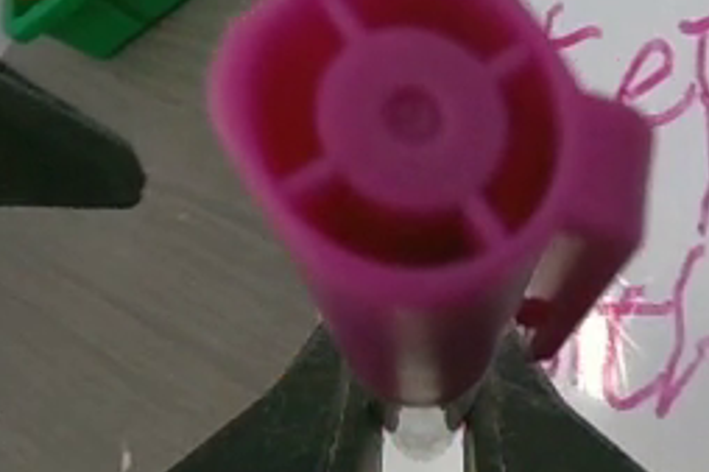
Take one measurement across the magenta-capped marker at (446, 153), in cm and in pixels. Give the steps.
True size: about 1.7 cm
Edges: (287, 245), (573, 81)
Size in the image = sqrt((573 - 287)^2 + (245 - 81)^2) = 330 px
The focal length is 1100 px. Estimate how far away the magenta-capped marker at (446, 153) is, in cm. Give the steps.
Depth = focal length * true size / size in the image = 1100 * 1.7 / 330 = 5.7 cm
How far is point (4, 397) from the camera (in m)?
0.59
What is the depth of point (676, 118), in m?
0.26
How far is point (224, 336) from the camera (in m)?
0.51
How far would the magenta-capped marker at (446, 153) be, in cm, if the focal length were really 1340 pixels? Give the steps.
Depth = focal length * true size / size in the image = 1340 * 1.7 / 330 = 6.9 cm
